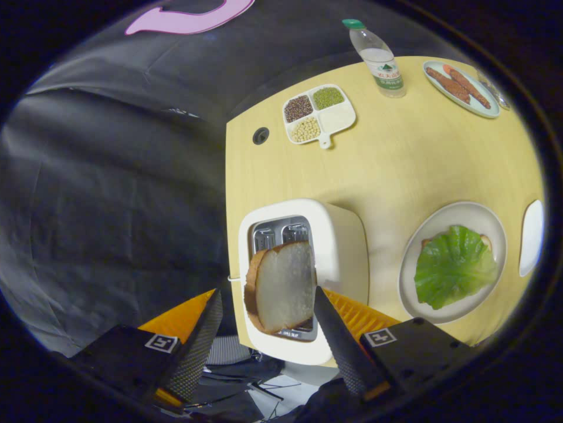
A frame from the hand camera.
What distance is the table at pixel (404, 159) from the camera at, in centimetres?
Estimated at 26.8cm.
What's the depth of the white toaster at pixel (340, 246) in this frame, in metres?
That's 0.166m.
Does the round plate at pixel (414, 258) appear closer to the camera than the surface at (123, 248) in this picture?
yes
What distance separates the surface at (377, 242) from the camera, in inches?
The depth is 11.1in.
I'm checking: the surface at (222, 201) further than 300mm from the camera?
yes
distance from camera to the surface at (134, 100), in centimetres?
The depth is 36.9cm.
